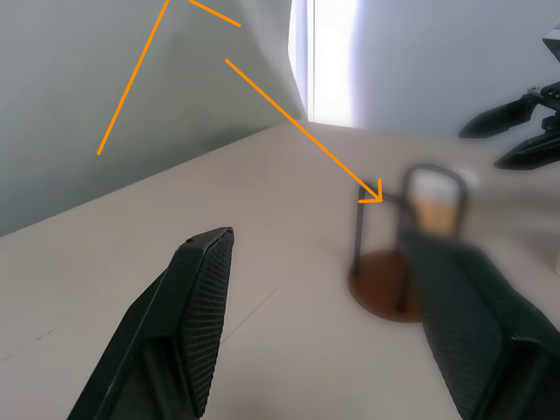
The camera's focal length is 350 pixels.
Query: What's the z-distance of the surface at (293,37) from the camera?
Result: 94.0 centimeters
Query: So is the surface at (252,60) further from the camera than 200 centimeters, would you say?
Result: Nope
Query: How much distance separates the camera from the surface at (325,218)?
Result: 48.7 centimeters
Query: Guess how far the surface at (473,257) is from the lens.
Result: 7.4 centimeters
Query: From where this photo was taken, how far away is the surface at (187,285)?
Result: 6.8 centimeters
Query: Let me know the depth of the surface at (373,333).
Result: 31.1 centimeters
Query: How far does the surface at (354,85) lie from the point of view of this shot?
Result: 96.8 centimeters
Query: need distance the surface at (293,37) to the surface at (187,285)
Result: 100.4 centimeters
